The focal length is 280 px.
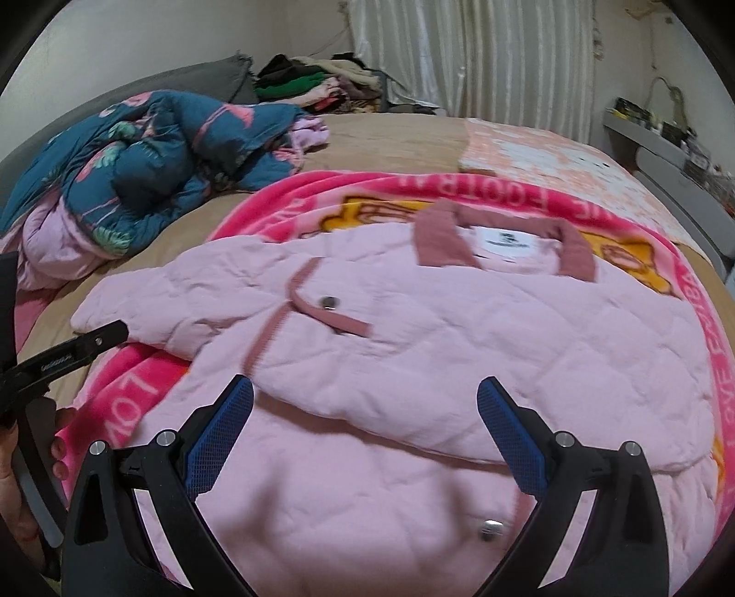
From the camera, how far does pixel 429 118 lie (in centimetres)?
112.3

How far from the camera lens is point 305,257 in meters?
0.31

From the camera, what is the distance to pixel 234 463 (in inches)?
6.21

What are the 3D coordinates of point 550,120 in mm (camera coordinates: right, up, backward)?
(1593, 1561, -1652)

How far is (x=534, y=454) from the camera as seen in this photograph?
0.201 feet

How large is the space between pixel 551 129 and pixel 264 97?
7.628ft

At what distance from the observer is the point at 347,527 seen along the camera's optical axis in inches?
4.99

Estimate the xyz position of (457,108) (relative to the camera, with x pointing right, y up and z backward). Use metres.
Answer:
(0.757, 1.589, -1.837)

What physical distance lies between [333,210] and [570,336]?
36.9 centimetres

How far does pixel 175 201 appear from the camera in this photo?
56.9 cm

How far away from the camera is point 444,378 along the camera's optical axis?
0.17 m

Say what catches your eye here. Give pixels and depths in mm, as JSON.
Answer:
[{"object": "crumpled teal quilt", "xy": [152, 170], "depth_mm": 469}, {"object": "pink quilted jacket", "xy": [414, 322], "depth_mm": 199}, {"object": "snap", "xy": [490, 528], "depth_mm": 114}]

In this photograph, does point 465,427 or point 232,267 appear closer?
point 465,427

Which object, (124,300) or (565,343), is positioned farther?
(124,300)

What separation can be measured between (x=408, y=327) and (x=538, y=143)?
1105 mm

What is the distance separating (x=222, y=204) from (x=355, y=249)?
0.46 m

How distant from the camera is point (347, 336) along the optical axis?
0.652 feet

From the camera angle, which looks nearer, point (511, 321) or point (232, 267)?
point (511, 321)
